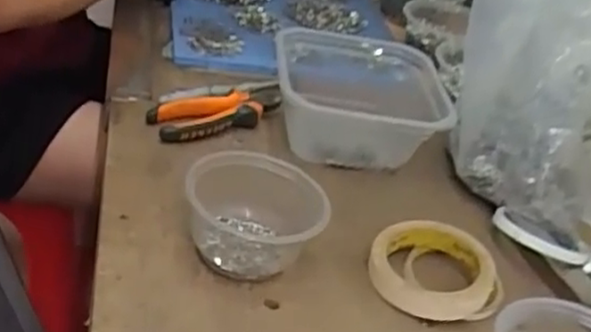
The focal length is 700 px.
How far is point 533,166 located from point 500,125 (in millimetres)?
51

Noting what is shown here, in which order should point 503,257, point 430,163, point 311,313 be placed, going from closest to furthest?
point 311,313 → point 503,257 → point 430,163

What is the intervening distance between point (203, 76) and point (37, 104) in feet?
1.054

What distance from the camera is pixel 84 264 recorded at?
126.3 cm

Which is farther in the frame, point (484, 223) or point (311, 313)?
point (484, 223)

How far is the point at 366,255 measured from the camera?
630mm

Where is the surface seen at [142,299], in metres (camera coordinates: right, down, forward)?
(-0.116, 0.101, 0.517)

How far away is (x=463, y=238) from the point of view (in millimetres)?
619

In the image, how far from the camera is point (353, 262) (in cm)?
62.8

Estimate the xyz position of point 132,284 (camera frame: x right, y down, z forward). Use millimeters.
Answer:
(-127, 92, 529)

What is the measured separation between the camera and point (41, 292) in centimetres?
120.8

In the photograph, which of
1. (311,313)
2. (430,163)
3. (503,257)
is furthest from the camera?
(430,163)

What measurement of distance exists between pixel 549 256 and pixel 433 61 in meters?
0.312

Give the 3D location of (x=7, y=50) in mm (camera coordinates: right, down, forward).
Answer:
(-397, -160, 935)

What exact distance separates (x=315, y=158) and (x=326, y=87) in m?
0.156

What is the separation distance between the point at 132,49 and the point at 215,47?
10.6 cm

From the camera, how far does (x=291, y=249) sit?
1.903 ft

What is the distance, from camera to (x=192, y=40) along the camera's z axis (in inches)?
32.98

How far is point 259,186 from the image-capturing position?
59.3cm

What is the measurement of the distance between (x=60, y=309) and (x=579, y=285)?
929 mm

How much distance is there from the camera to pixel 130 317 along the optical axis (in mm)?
500

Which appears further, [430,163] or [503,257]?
[430,163]

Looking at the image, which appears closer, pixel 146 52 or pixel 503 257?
pixel 503 257
